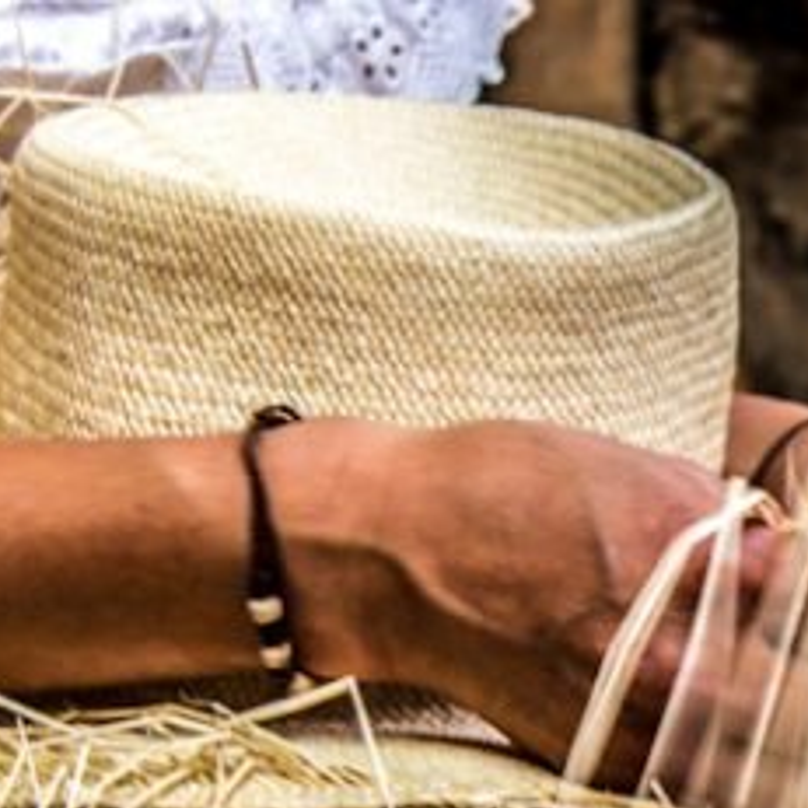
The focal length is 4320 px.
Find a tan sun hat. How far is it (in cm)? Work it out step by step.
Location: (358, 288)
Opposite edges: (8, 281), (736, 295)
Apparent span = √((736 - 8)² + (295 - 281)²) = 728 px
True span ≈ 16.4 cm
Distance = focal length × true span / apparent span = 4320 × 16.4 / 728 = 97.3 cm
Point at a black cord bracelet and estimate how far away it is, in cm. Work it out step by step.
Location: (267, 561)
Opposite edges: (257, 410), (285, 690)
Apparent span = √((285 - 257)² + (690 - 410)²) = 281 px
True span ≈ 6.0 cm
Distance = focal length × true span / apparent span = 4320 × 6.0 / 281 = 92.2 cm
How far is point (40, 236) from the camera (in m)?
0.98
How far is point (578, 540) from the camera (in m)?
0.90
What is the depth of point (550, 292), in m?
0.97
